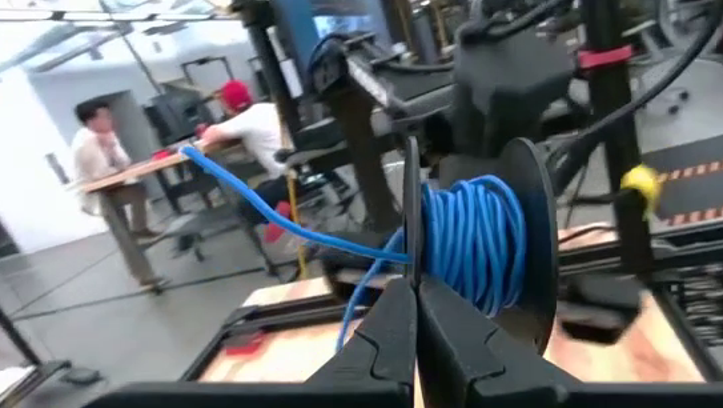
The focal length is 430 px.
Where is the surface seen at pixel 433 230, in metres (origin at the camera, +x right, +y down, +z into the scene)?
(0.022, 0.008, 0.129)

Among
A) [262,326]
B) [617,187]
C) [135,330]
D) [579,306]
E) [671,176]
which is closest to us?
[579,306]

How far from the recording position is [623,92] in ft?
1.70

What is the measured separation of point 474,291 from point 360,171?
48.6 centimetres

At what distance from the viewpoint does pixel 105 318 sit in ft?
11.54

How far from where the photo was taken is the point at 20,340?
8.725 feet

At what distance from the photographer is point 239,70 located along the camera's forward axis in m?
5.04

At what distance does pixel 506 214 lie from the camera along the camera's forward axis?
0.13 metres

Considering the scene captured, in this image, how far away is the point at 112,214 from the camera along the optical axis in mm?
3357

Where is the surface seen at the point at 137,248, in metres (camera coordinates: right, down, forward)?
(-1.797, 0.362, 3.521)

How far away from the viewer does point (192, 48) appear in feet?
17.34

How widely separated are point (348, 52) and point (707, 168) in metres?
2.43

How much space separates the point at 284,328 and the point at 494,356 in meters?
0.81

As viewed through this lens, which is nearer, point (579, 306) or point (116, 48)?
point (579, 306)

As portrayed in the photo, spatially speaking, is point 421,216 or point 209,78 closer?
point 421,216

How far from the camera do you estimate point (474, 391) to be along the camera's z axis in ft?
0.20

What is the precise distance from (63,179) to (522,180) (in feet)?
20.57

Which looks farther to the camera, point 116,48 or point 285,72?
point 116,48

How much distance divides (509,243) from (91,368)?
10.923 ft

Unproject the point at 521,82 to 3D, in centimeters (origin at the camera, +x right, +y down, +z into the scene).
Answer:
(9.7, -7.3, 25.8)

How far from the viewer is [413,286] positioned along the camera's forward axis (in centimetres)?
9.5

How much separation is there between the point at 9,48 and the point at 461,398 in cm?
639.1

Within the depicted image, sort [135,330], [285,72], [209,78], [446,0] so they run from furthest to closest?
[209,78] → [446,0] → [135,330] → [285,72]
